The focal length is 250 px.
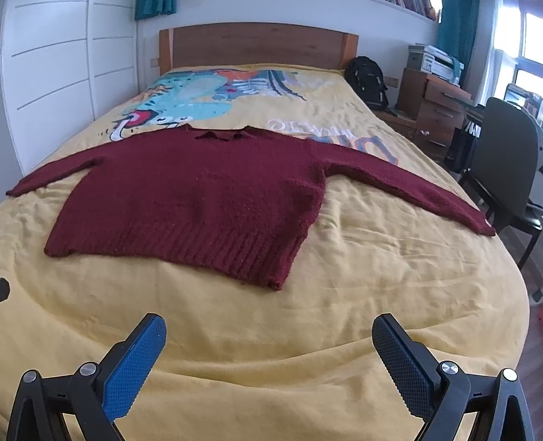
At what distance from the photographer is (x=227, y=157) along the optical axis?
0.487 m

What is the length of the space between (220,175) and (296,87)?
113.0cm

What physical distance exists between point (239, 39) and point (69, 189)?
1737mm

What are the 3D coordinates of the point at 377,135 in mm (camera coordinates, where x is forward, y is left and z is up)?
(770, -363, 301)

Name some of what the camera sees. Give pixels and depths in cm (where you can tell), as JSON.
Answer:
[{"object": "black backpack", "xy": [368, 81], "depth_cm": 152.7}, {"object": "dark office chair", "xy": [508, 161]}, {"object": "wooden headboard", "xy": [252, 45], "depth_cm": 155.3}]

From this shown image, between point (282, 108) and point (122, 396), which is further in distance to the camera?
point (282, 108)

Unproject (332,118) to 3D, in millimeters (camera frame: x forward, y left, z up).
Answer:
(862, -230, 388)

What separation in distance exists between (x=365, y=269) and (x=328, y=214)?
0.360 ft

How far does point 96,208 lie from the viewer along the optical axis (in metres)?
0.356

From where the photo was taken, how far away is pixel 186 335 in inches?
8.91

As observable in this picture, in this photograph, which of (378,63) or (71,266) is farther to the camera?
(378,63)

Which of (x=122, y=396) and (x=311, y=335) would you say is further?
(x=311, y=335)

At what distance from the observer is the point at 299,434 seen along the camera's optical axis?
13.9 centimetres

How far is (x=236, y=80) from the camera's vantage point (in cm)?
134.6

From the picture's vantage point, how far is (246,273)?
11.10 inches

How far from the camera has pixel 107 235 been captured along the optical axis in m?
0.313

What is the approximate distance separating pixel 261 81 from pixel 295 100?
425 millimetres

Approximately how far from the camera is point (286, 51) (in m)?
1.575
